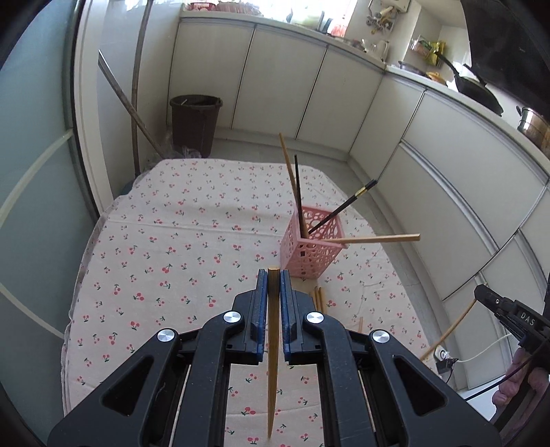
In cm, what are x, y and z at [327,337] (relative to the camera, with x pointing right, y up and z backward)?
(1.8, -3.9, -6.5)

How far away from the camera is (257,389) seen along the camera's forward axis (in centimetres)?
21.0

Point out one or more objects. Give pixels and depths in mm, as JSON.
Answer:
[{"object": "cherry-print tabletop", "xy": [178, 241], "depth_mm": 339}, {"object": "white cabinets", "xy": [275, 86], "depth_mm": 978}, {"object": "wooden chopstick", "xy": [273, 361], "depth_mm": 112}, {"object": "pink basket", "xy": [311, 249], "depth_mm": 294}]

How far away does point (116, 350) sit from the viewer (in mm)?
184

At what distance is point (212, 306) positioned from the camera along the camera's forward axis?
0.279 meters

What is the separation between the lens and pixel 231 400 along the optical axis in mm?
191

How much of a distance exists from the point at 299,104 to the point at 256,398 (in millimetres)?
1272

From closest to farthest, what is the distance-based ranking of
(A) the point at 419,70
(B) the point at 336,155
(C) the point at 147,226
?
(C) the point at 147,226, (A) the point at 419,70, (B) the point at 336,155

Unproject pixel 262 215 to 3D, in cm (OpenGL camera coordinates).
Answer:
(-2.5, 1.9, -42.9)

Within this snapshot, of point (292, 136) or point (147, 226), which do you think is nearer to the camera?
point (147, 226)

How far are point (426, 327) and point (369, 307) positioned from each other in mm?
583

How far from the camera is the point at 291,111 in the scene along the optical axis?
1105 mm

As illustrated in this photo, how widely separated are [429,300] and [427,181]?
1.718 ft

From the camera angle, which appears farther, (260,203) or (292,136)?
(292,136)

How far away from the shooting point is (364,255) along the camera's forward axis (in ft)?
1.413

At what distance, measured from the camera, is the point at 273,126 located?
46.18 inches

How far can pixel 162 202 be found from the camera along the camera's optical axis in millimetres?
388

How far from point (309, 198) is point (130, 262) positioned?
411 millimetres
